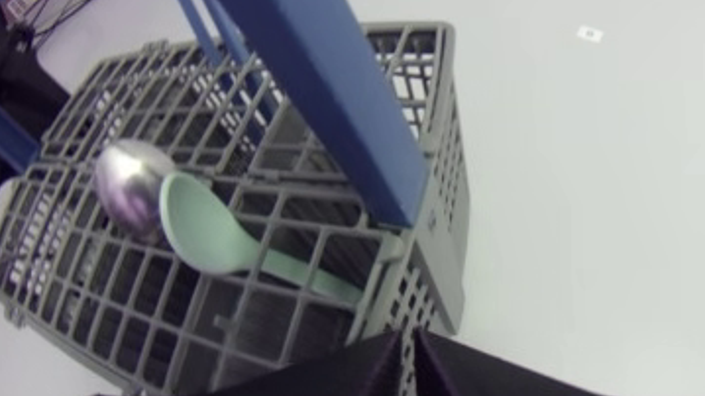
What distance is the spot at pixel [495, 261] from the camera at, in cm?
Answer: ~22.2 centimeters.
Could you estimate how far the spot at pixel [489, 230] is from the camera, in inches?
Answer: ~9.1 inches.
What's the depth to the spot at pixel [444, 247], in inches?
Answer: ~5.8 inches.
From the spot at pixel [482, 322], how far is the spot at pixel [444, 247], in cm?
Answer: ~8.1 centimeters.
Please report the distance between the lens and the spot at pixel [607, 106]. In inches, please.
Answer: ~9.7 inches.
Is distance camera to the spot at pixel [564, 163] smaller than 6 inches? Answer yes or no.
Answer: No.
